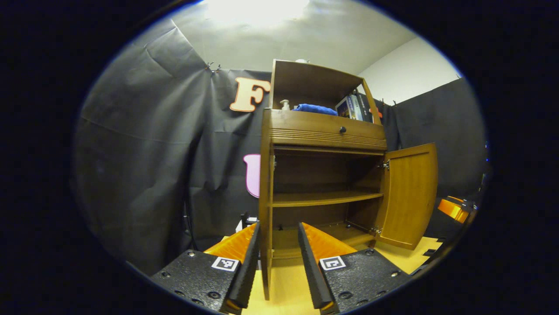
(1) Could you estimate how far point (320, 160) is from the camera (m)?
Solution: From the lens, point (320, 160) is about 0.796 m away.
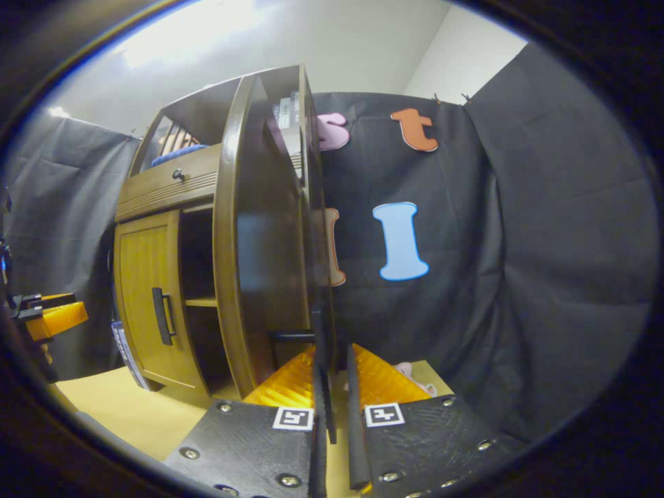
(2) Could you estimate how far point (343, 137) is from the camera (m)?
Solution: From the lens, point (343, 137) is about 0.805 m away.
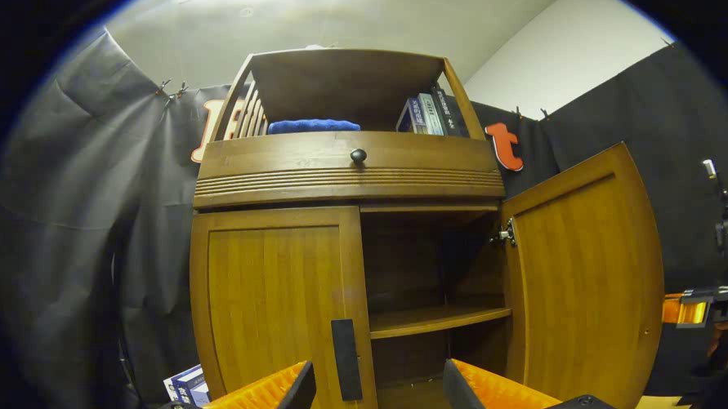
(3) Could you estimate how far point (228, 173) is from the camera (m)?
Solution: From the lens, point (228, 173) is about 0.379 m away.
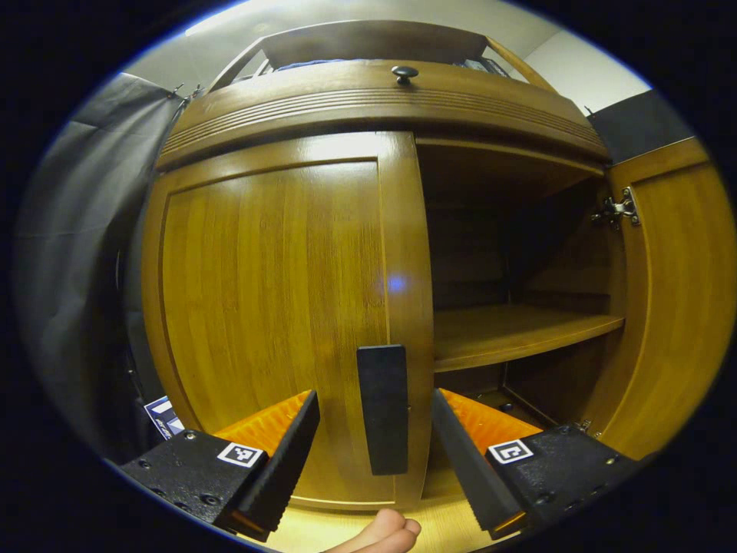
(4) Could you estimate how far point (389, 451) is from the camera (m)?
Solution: From the lens, point (389, 451) is about 0.136 m away.
